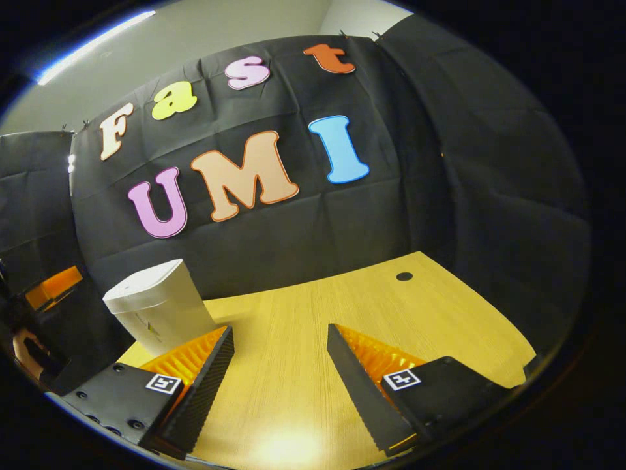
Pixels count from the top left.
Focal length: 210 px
How far from point column 243, row 319 is the wooden desk located at column 298, row 339? About 23.5cm.
How far from point column 272, row 343 is point column 428, row 325? About 38.1cm.
How far from point column 150, row 226 is point column 172, row 277? About 55.5cm.
How far from point column 406, row 286 is point column 156, row 126? About 114.7cm.
Judge whether the wooden desk located at column 298, row 339 lies more than 32cm away from the camera. Answer yes or no. Yes.
